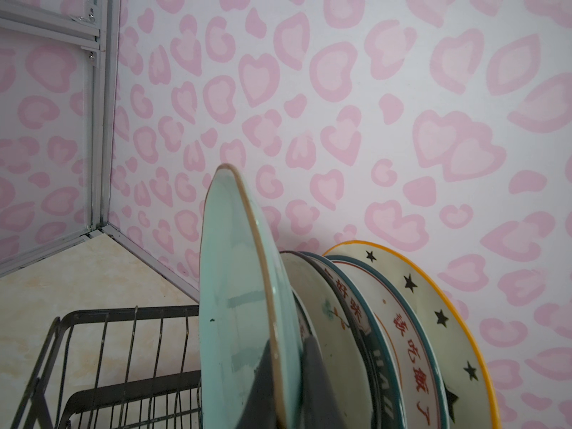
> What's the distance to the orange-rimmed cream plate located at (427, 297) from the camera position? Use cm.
18
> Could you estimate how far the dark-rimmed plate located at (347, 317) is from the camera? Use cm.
15
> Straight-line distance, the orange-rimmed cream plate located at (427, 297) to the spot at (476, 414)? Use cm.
7
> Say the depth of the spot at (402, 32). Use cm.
31
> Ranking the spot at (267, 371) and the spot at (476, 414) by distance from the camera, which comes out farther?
spot at (476, 414)
